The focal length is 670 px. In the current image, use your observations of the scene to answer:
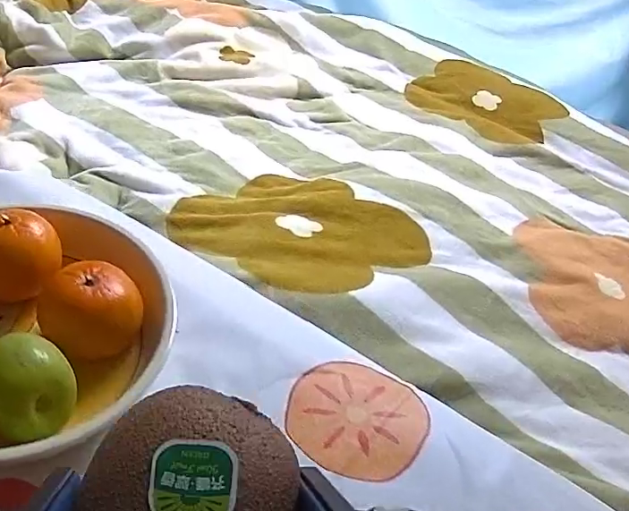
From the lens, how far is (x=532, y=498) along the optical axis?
0.344 meters

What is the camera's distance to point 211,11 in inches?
47.87

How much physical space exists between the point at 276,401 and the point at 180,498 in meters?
0.257

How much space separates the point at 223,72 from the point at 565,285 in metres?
0.637

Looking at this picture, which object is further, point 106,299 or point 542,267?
point 542,267

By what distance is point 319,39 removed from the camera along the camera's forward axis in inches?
48.68

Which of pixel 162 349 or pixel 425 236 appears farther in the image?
pixel 425 236

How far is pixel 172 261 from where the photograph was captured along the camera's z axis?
0.443 m

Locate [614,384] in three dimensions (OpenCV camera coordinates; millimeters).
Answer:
(344, 133, 691)

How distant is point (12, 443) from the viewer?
11.19 inches

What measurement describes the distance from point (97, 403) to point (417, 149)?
752 mm

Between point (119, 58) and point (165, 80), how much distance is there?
0.128 meters

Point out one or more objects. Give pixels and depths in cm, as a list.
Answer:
- green apple (25, 387): 28.4 cm
- flowered quilt (352, 149): 97.0 cm
- bowl (164, 310): 35.5 cm

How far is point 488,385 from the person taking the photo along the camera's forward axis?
64.9 centimetres

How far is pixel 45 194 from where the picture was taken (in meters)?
0.487

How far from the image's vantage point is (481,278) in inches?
30.18

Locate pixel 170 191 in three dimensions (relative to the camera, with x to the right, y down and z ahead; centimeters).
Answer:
(-17.9, -8.1, 82.3)

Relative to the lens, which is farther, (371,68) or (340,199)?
(371,68)
